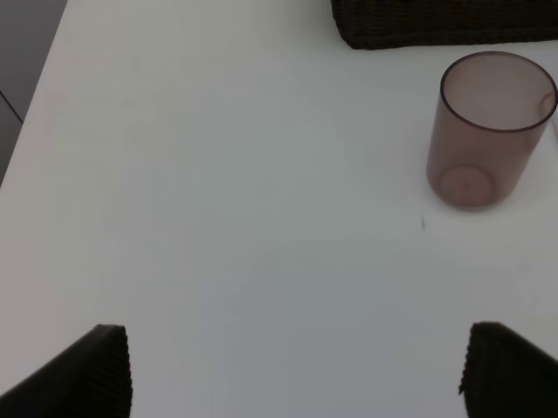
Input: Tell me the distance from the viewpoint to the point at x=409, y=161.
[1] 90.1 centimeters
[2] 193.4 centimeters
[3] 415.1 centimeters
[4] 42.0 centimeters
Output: 4
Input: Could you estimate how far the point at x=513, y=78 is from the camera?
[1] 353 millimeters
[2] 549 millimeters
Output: 1
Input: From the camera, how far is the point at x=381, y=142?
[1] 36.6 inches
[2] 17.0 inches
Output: 2
